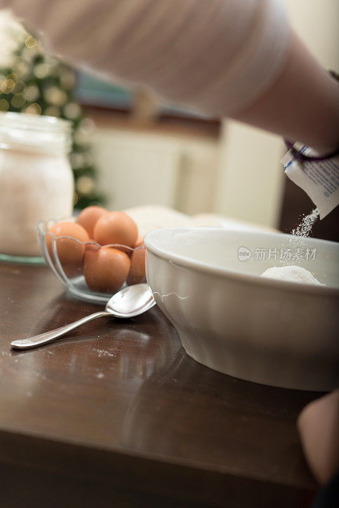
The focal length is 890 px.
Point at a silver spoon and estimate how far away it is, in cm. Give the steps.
Position in the image: (113, 307)
Edge pixels: (13, 347), (152, 294)
Apparent size = sqrt((152 - 13)^2 + (347 - 294)^2) = 149 px
Real size ≈ 17.2 cm
Depth = focal length * real size / apparent size = 890 * 17.2 / 149 = 102.7 cm
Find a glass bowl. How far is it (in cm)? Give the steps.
Position in the image: (78, 267)
Edge pixels: (40, 245), (145, 280)
Apparent size = sqrt((145 - 40)^2 + (280 - 245)^2) = 111 px
Real size ≈ 13.6 cm
Depth = focal length * real size / apparent size = 890 * 13.6 / 111 = 109.0 cm
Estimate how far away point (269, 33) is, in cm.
73.0
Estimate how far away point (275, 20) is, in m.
0.731
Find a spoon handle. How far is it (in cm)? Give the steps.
Position in the image: (54, 333)
Edge pixels: (13, 347), (108, 313)
Apparent size = sqrt((108 - 13)^2 + (347 - 313)^2) = 101 px
Real size ≈ 10.5 cm
Depth = focal length * real size / apparent size = 890 * 10.5 / 101 = 92.5 cm
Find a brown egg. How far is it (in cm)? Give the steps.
Position in the image: (68, 246)
Edge pixels: (63, 222), (74, 274)
Apparent size = sqrt((74 - 63)^2 + (274 - 222)^2) = 53 px
Real size ≈ 6.5 cm
Depth = focal length * real size / apparent size = 890 * 6.5 / 53 = 109.2 cm
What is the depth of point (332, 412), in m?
0.743
